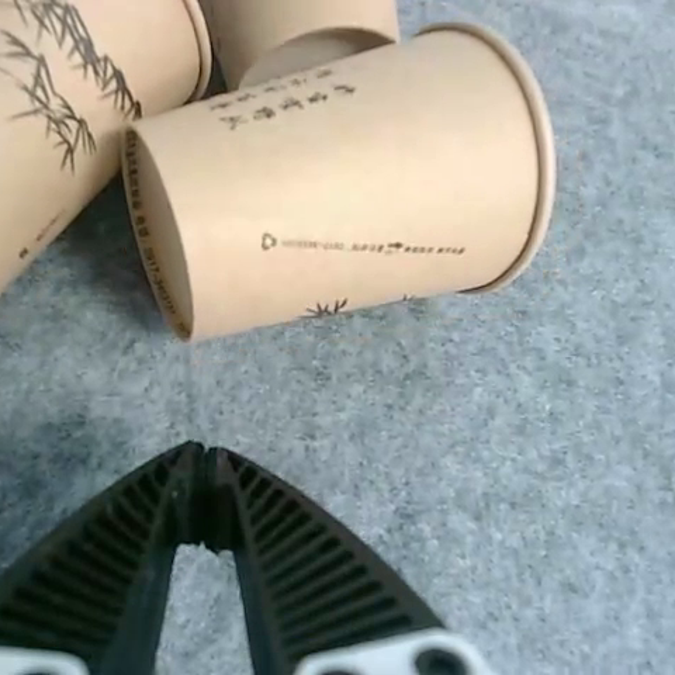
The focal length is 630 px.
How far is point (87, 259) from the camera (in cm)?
18.5
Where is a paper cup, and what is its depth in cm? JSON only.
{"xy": [377, 176], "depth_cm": 14.2}
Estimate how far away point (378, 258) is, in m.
0.15
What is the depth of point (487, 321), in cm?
20.6
